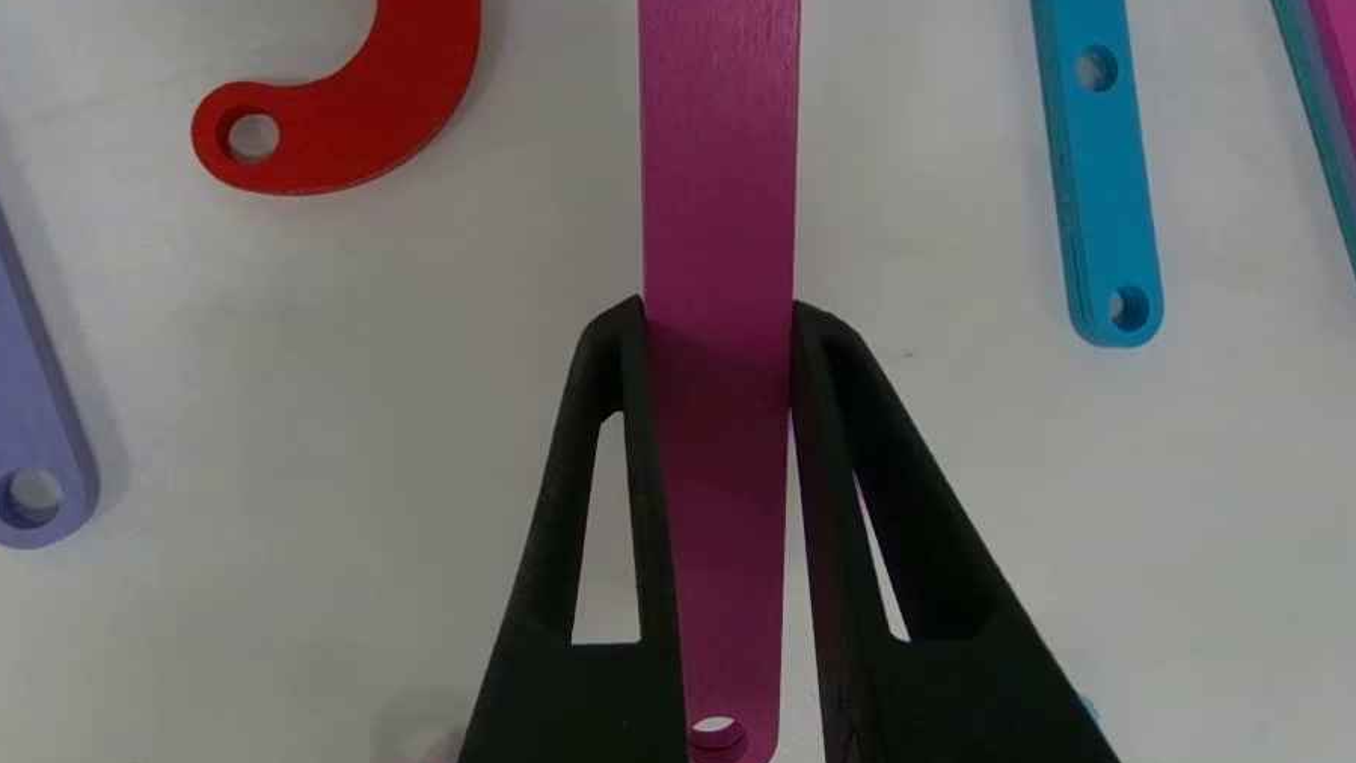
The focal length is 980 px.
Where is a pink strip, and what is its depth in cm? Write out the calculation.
Location: (721, 112)
Endpoints: (644, 314), (792, 314)
Span in the image = 792 - 644 = 148 px
Physical span ≈ 1.8 cm
Depth = focal length * physical span / span in the image = 980 * 1.8 / 148 = 11.9 cm
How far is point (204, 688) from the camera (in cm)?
16.9
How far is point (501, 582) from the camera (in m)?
0.181
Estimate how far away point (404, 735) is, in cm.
17.7
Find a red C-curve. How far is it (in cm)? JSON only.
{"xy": [427, 18], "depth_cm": 17.0}
